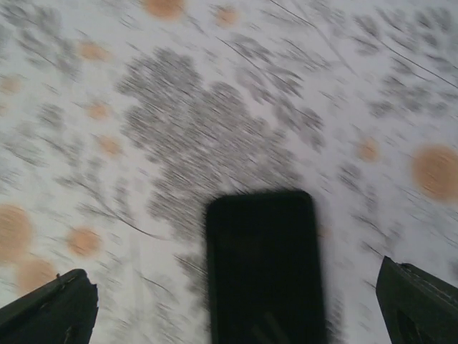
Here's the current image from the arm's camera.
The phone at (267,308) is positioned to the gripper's right.
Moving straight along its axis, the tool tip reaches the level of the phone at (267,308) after 0.072m.
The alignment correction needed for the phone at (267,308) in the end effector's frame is 0.016m right and 0.093m down.
